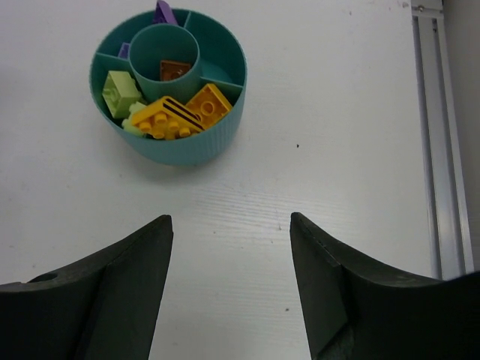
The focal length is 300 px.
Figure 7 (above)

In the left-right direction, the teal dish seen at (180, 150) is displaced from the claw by 5.3 centimetres left.
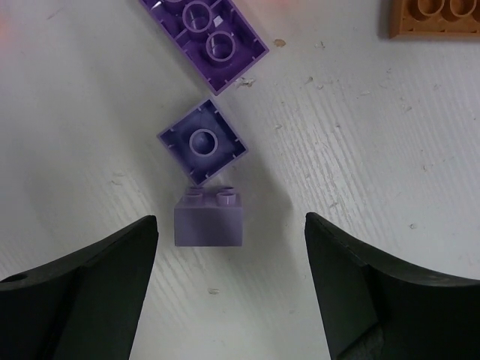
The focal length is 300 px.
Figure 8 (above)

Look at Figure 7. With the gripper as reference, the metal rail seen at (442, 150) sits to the right.
